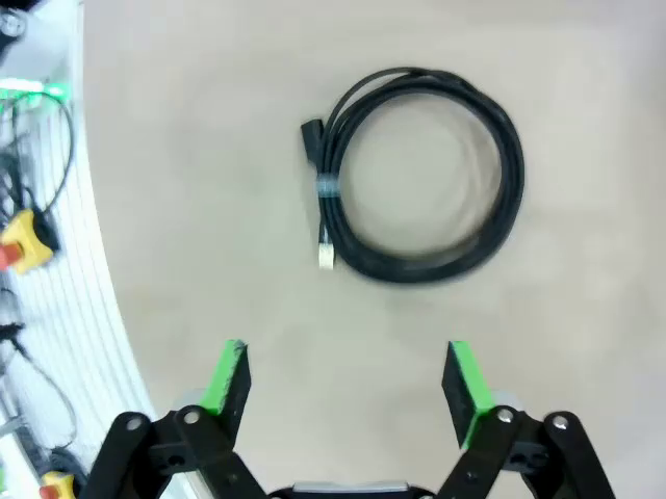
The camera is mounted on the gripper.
> Is the point at (214,94) less than 10 centimeters out from the lens?
A) No
B) Yes
A
> I'd like the distance from the camera to the point at (303,318).
A) 19.3 centimeters
B) 28.4 centimeters
C) 13.0 centimeters
B
> If I drew a straight line from the point at (214,94) to the point at (303,318), how long would it be?
A) 18.9 centimeters
B) 40.0 centimeters
C) 8.9 centimeters
A
